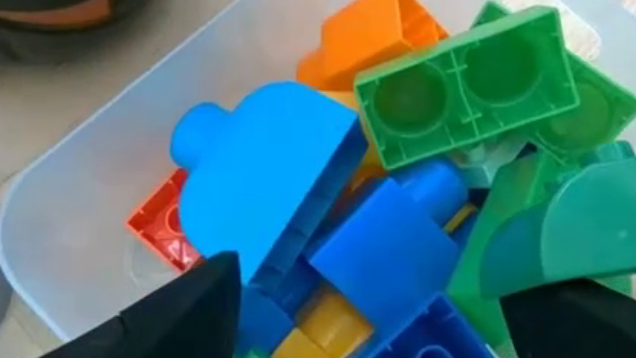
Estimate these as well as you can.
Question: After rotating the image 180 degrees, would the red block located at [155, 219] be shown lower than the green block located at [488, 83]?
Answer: no

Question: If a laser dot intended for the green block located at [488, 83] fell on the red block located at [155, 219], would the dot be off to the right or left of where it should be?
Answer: left

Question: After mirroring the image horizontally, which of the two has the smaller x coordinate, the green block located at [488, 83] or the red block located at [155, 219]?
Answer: the green block

